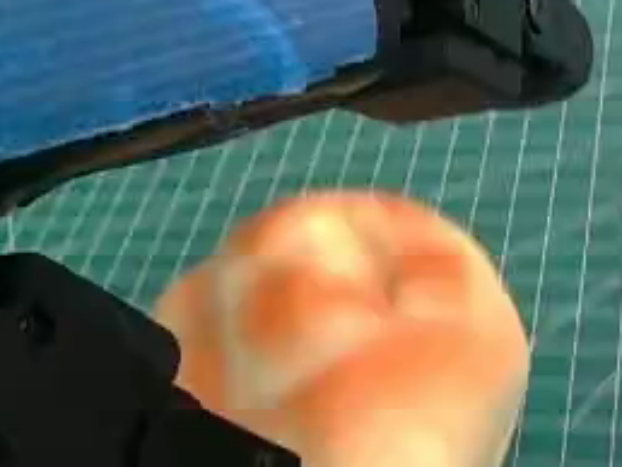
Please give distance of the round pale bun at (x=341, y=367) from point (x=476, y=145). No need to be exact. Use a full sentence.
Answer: From the round pale bun at (x=341, y=367) to point (x=476, y=145) it is 11 cm.
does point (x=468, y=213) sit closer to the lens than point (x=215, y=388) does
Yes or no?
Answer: no
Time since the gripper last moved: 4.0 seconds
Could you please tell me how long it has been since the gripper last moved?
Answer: It has been 4.0 seconds since the gripper last moved.
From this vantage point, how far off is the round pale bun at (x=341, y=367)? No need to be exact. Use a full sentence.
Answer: Along the camera's viewing axis, the round pale bun at (x=341, y=367) is 16 cm out.
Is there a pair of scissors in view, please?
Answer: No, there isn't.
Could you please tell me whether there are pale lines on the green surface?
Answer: Yes, there are.
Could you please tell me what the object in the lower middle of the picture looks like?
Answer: It looks like a rounded, bread-like item with orange-brown and cream colouring.
